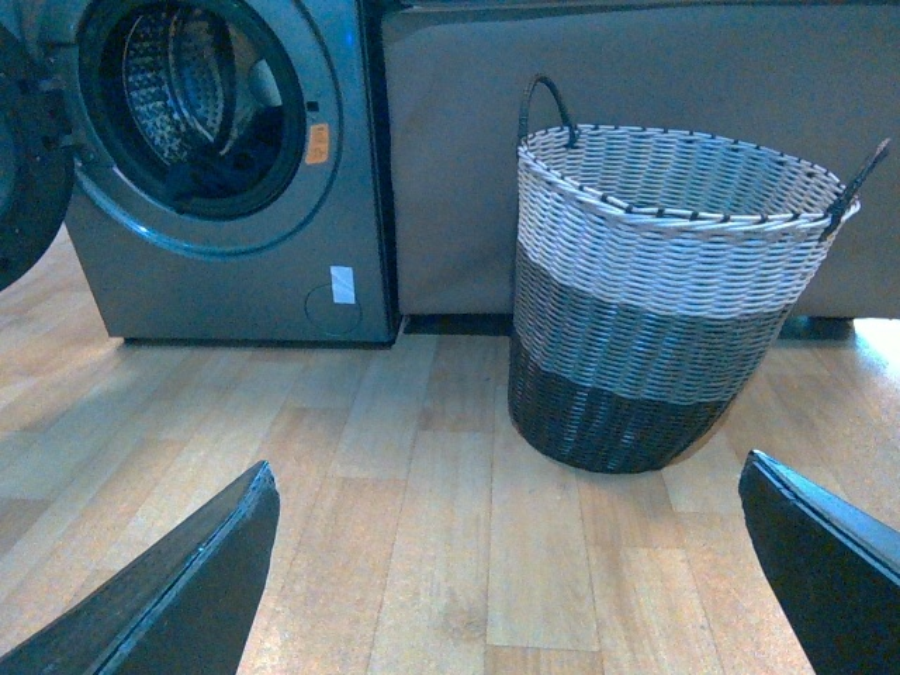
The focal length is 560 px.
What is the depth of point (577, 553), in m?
0.729
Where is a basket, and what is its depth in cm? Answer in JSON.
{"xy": [670, 245], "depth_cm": 63.6}
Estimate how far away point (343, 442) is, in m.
0.924
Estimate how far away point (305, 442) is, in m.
0.925
